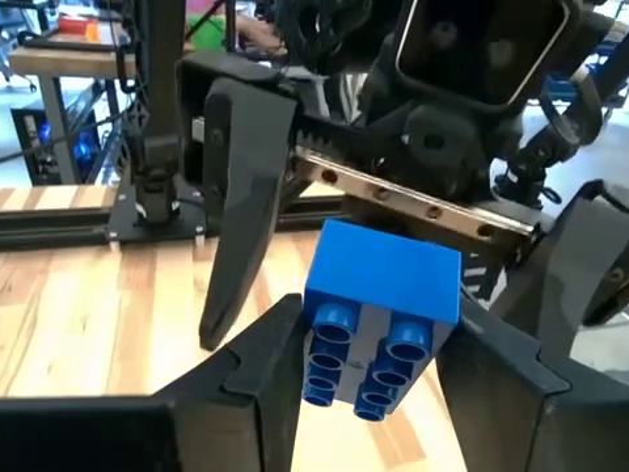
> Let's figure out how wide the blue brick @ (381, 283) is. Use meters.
About 0.030 m.
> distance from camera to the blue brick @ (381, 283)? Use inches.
About 3.5 in.
